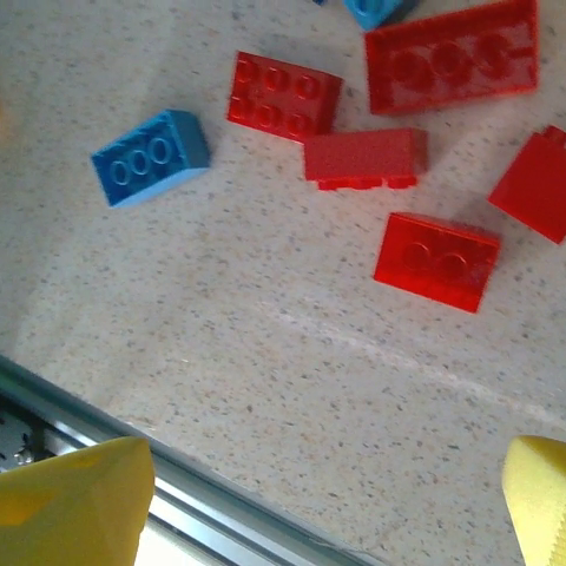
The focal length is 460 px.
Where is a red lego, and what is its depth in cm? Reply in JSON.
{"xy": [472, 53], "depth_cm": 17.2}
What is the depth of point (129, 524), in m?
0.08
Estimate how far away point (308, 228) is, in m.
0.24
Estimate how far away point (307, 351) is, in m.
0.26
